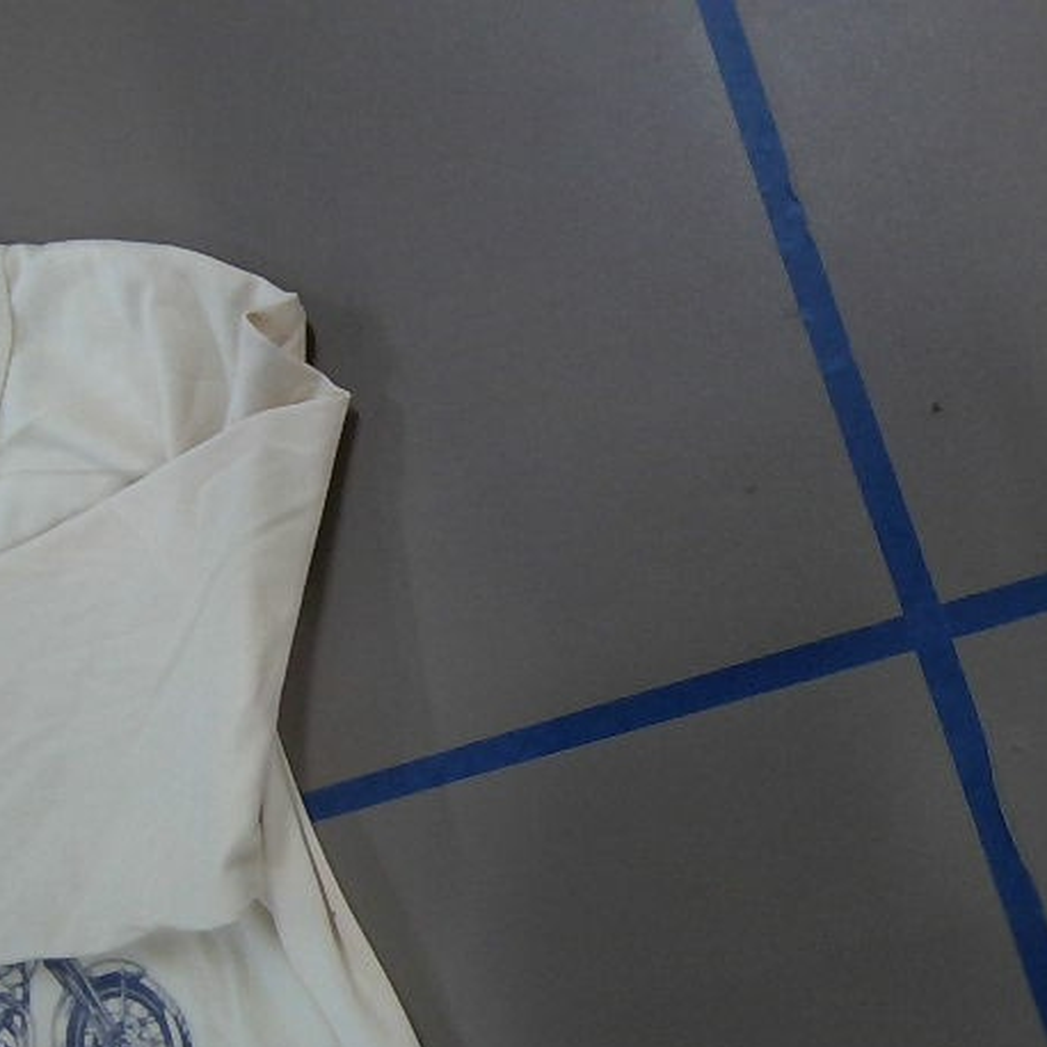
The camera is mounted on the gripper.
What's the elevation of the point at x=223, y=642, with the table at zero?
0.022 metres
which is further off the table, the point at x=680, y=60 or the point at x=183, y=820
the point at x=183, y=820
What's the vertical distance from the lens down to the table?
0.311 metres
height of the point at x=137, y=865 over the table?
0.023 metres
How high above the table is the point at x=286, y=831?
0.016 metres
